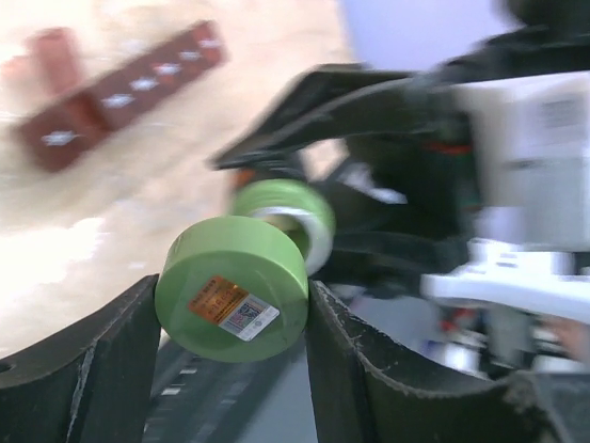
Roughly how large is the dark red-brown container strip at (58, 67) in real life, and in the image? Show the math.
Physical size ≈ 3.9 cm
Edges: (46, 29), (67, 91)
Apparent size = √((67 − 46)² + (91 − 29)²) = 65 px
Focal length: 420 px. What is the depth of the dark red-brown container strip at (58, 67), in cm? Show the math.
Depth = focal length × physical size / apparent size = 420 × 3.9 / 65 = 25.2 cm
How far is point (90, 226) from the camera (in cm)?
31.3
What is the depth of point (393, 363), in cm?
7.5
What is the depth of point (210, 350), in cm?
14.2
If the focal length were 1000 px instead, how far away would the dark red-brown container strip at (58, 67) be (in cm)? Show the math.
Depth = focal length × physical size / apparent size = 1000 × 3.9 / 65 = 60.0 cm
